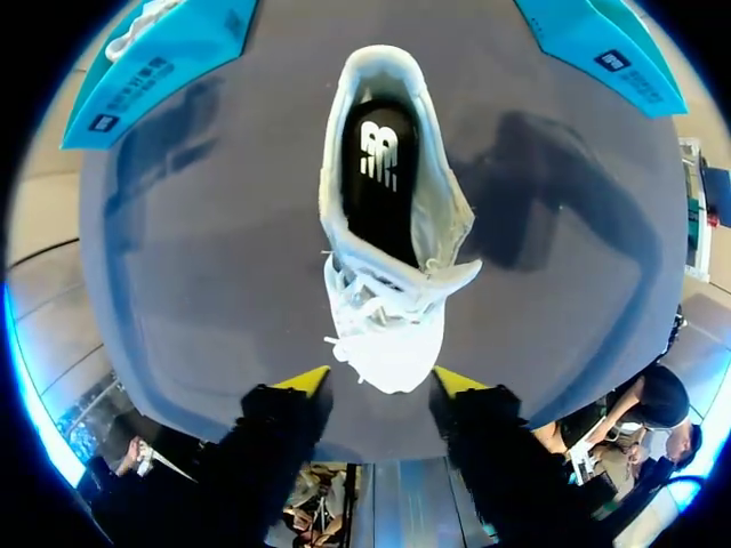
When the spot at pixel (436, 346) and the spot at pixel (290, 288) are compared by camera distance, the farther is the spot at pixel (290, 288).
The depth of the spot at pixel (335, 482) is sixty-two inches.
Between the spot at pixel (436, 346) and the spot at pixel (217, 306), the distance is ten inches.
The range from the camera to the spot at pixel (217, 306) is ten inches.
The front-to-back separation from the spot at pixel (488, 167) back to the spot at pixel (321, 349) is two inches.
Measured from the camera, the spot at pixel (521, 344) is eleven inches away.
